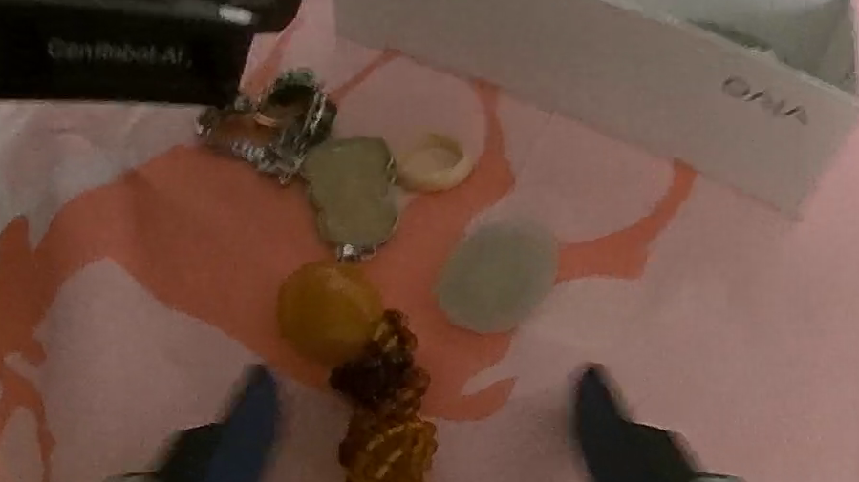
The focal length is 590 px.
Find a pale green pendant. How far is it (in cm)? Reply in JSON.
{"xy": [353, 194], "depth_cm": 16.6}
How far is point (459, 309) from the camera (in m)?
0.14
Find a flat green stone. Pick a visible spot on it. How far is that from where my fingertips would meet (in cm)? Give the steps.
Where the fingertips would meet: at (429, 392), depth ≈ 12.9 cm
Flat green stone: at (497, 276), depth ≈ 14.5 cm
Forward = object depth - fingertip depth = 14.5 - 12.9 = 1.6 cm
Right of the fingertips ≈ 1.7 cm
Down from the fingertips ≈ -2.5 cm
Total distance = √(forward² + right² + down²) = √(1.6² + 1.7² + (-2.5)²) = 3.4 cm
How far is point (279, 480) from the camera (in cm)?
11.6
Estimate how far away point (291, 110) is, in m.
0.18
